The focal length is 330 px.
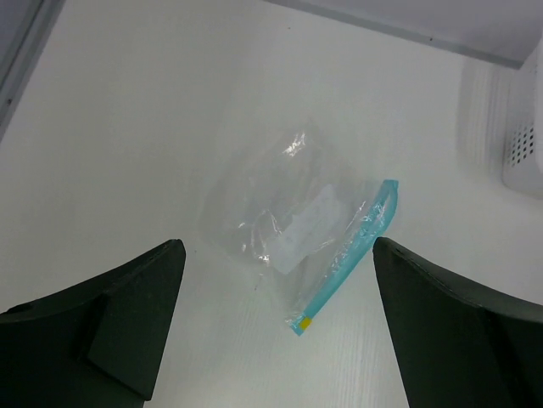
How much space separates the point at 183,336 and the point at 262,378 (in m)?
0.10

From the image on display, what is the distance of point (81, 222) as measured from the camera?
404mm

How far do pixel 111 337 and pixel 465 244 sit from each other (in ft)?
1.59

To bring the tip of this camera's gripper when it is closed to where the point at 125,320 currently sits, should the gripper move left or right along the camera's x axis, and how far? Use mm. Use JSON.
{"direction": "left", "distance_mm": 44}

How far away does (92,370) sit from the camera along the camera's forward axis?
0.08 metres

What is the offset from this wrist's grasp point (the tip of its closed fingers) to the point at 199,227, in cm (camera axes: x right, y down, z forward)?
(-9.7, 1.0, 27.1)

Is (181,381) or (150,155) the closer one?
(181,381)

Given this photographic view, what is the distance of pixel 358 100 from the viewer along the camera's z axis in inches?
19.58

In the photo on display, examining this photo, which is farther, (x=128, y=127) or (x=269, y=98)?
(x=269, y=98)

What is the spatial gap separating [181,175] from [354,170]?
23.7 cm

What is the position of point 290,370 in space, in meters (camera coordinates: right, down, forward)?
(0.017, 0.196, 0.390)

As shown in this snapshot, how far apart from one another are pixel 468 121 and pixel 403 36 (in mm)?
174

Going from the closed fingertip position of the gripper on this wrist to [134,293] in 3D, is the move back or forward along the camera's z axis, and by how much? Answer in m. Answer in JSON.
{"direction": "back", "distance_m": 0.049}

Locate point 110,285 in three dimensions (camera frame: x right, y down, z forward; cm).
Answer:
(-4.6, 2.3, 9.2)

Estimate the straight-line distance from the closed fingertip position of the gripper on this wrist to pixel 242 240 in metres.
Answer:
0.28

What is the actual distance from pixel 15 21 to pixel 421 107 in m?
0.61

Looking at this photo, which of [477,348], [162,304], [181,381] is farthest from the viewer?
[181,381]

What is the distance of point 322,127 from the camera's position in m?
0.48

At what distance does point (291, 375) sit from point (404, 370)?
0.31m

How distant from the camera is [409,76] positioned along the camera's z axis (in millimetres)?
520

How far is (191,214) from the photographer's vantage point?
0.42 m

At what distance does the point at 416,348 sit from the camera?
0.10 metres

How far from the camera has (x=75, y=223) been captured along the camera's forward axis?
40.3 centimetres

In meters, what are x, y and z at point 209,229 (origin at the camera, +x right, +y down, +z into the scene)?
(-0.085, 0.031, 0.421)

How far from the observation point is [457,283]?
9.2 centimetres

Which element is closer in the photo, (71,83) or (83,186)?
(83,186)

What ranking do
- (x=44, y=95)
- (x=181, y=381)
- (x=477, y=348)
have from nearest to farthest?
(x=477, y=348)
(x=181, y=381)
(x=44, y=95)
